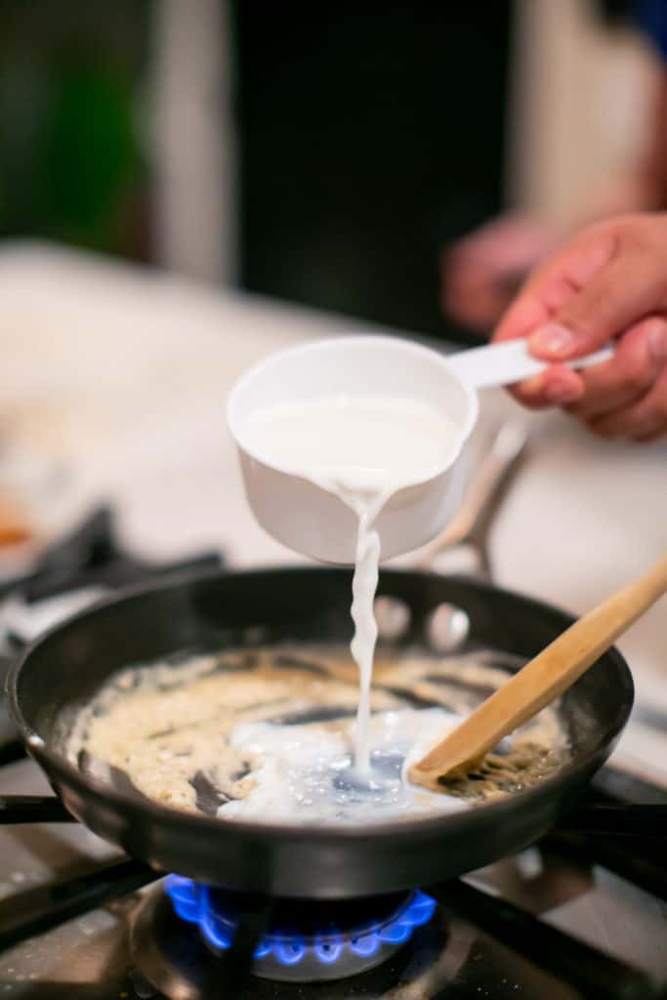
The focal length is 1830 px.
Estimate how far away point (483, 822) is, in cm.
60.2
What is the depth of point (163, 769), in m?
0.726
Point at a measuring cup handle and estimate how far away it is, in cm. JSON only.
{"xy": [509, 363], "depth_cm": 74.6}
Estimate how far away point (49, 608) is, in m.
0.891
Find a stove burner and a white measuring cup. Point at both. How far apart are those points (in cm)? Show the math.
Stove burner: pixel (307, 929), depth: about 66.6 cm
White measuring cup: pixel (368, 378), depth: about 74.8 cm
Difference in the image plane: about 20.8 cm
Depth difference = 74.8 - 66.6 = 8.2 cm
Total distance = sqrt(difference in the image plane^2 + depth difference^2) = sqrt(20.8^2 + 8.2^2) = 22.4 cm
